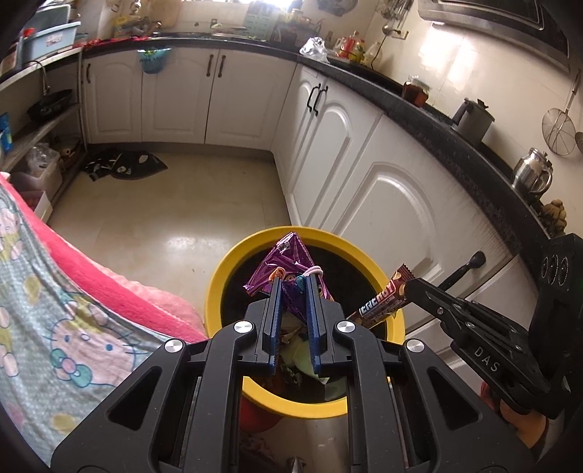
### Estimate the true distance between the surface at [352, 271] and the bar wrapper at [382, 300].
approximately 0.172 meters

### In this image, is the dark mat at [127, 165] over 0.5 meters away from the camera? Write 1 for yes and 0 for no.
1

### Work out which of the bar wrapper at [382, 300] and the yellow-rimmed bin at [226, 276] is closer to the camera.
the bar wrapper

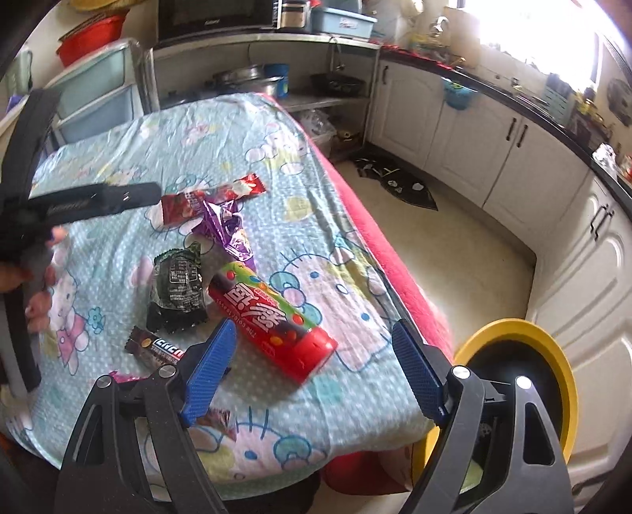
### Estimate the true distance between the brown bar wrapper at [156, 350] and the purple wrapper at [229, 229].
approximately 0.107 meters

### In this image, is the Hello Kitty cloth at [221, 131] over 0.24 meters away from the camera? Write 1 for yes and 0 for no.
1

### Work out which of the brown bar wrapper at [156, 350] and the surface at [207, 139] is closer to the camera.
the brown bar wrapper at [156, 350]

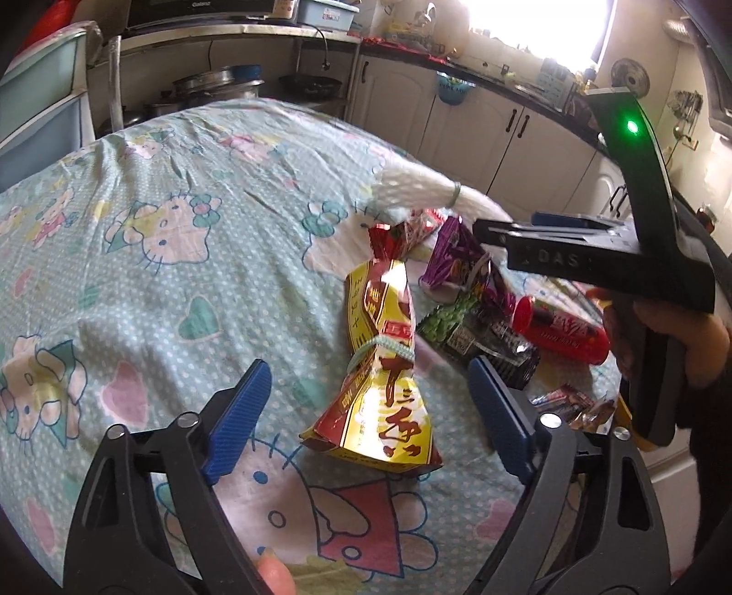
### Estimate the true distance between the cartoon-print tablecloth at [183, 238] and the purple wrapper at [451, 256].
approximately 0.198 meters

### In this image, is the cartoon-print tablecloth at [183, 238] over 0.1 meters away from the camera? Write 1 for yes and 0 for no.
1

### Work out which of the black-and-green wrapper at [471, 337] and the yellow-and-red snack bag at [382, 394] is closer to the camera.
the yellow-and-red snack bag

